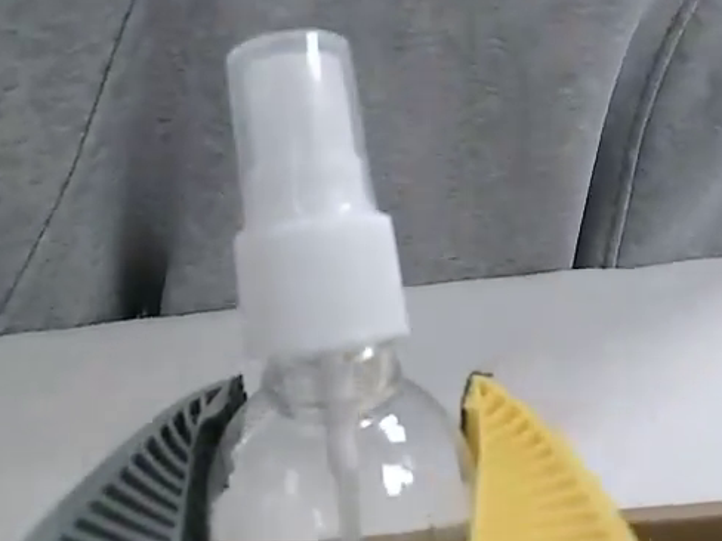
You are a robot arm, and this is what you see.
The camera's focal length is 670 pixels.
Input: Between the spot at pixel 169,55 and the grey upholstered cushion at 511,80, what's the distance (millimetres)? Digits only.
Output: 138
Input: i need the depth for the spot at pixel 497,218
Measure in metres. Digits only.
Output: 0.325
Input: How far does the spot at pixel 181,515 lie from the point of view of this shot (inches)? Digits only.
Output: 3.5
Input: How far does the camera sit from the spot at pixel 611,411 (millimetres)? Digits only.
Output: 290
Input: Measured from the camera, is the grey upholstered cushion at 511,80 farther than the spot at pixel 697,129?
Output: No
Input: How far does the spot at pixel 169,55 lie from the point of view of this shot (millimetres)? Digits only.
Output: 241
